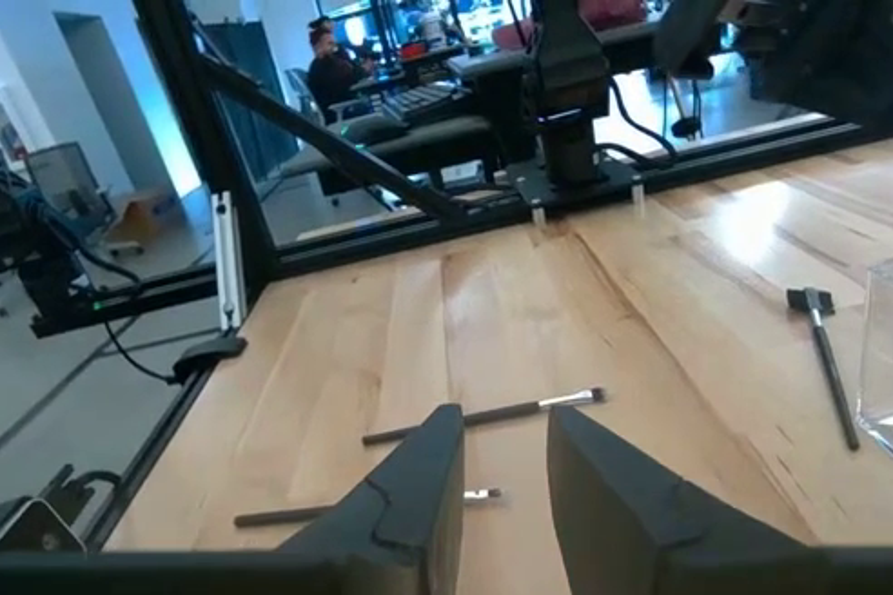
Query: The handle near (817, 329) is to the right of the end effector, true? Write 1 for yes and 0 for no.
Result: 1
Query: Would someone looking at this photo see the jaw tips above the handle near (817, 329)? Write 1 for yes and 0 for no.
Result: 0
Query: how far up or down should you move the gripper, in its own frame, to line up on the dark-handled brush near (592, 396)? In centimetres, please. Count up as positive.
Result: -9.7
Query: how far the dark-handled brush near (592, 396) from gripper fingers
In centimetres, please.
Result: 23.7
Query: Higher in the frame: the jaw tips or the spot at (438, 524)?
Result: the jaw tips
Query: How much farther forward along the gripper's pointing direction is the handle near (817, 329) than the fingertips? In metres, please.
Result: 0.223
